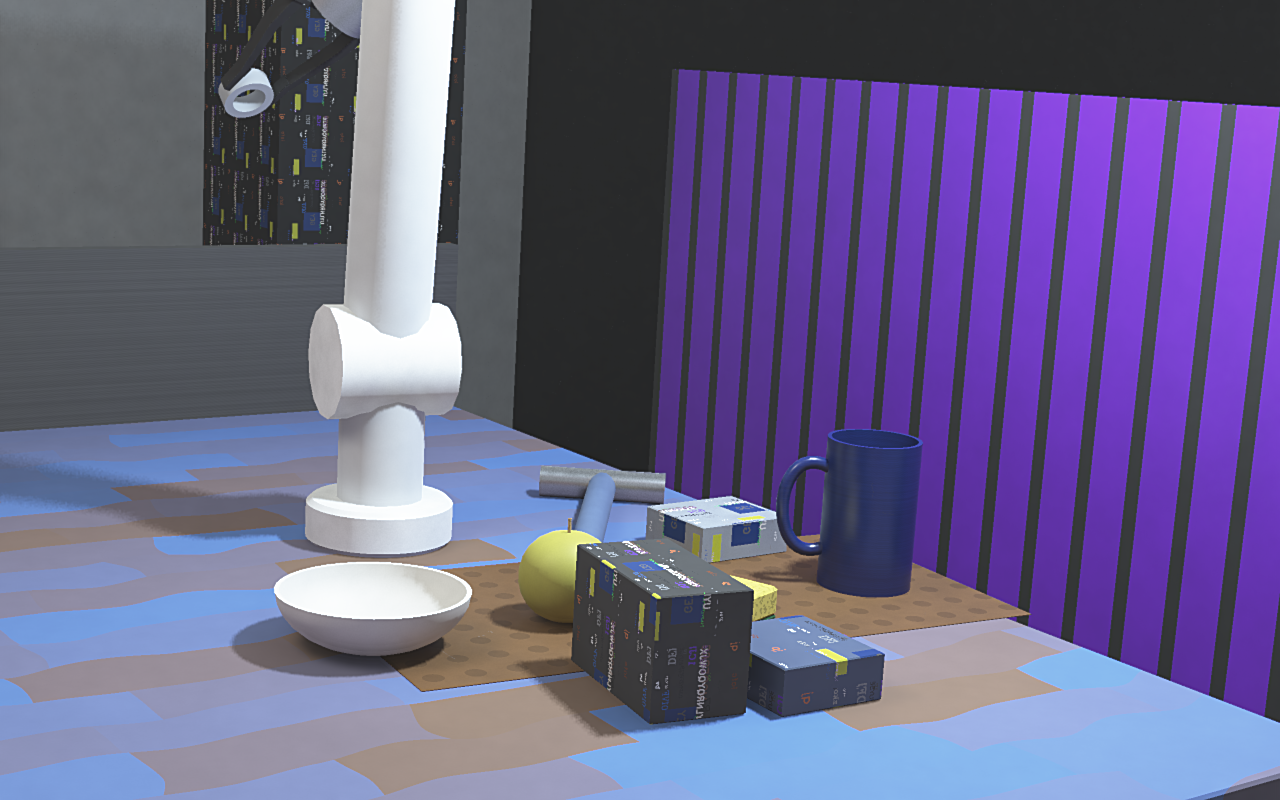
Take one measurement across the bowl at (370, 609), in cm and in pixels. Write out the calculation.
Physical size ~ 11.8 cm
Edge pixels: (279, 609), (467, 609)
Apparent size = 467 - 279 = 188 px
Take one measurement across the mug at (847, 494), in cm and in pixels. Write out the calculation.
Physical size ~ 12.9 cm
Edge pixels: (839, 592), (853, 429)
Apparent size = sqrt((853 - 839)**2 + (592 - 429)**2) = 164 px
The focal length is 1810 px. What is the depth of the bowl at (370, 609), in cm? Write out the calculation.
Depth = focal length * physical size / apparent size = 1810 * 11.8 / 188 = 113.6 cm
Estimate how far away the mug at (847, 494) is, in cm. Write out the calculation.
Depth = focal length * physical size / apparent size = 1810 * 12.9 / 164 = 142.4 cm
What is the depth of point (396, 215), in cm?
134.6
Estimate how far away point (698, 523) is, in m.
1.42
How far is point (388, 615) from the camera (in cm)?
122.3
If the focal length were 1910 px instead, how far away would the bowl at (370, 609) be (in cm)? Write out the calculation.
Depth = focal length * physical size / apparent size = 1910 * 11.8 / 188 = 119.9 cm
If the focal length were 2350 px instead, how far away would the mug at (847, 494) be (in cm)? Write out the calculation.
Depth = focal length * physical size / apparent size = 2350 * 12.9 / 164 = 184.8 cm
